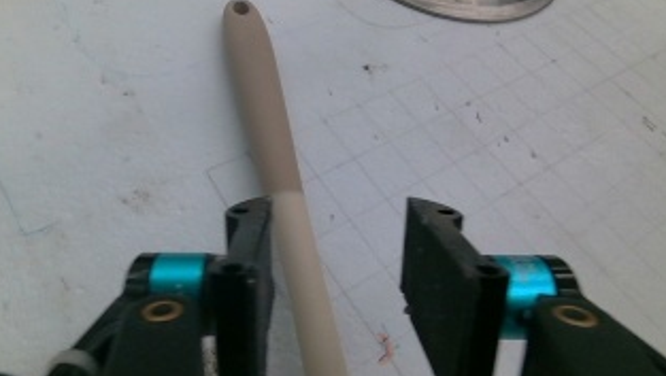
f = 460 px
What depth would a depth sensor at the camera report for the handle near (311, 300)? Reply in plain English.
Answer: Looking through the camera, the handle near (311, 300) is about 16.2 cm away.
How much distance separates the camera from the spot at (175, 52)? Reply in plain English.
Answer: The estimated depth of the spot at (175, 52) from the camera is 22.1 cm.
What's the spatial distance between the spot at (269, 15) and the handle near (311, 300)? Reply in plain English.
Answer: Going straight from the spot at (269, 15) to the handle near (311, 300) covers 15.8 cm.
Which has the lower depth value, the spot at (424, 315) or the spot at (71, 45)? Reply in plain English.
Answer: Of the spot at (71, 45) and the spot at (424, 315), the one nearer the lens is the spot at (424, 315).
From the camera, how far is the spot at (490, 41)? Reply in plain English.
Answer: In camera coordinates, the spot at (490, 41) has a depth of 26.5 cm.
